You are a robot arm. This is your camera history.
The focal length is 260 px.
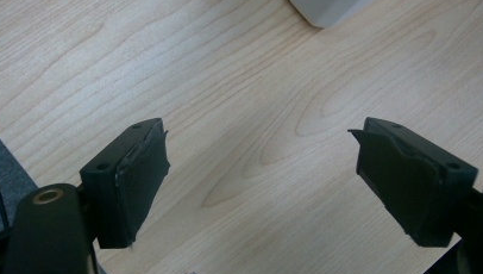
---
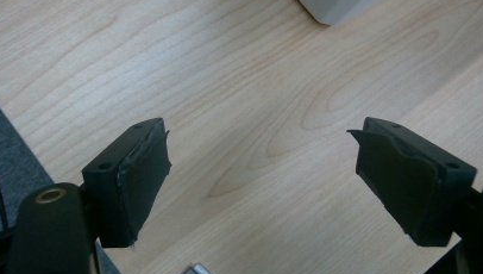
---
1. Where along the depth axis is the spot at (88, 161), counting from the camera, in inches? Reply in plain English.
It's about 6.4 inches away.
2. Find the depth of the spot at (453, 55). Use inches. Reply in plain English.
I'd estimate 7.6 inches.
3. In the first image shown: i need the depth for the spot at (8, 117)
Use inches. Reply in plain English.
I'd estimate 6.2 inches.
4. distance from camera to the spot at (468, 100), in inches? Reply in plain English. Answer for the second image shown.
The depth is 7.5 inches.
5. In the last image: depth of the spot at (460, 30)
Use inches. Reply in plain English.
Around 7.6 inches.
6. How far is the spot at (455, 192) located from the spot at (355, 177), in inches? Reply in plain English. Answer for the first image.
About 4.4 inches.
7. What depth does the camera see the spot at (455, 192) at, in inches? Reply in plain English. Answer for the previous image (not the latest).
Around 2.7 inches.
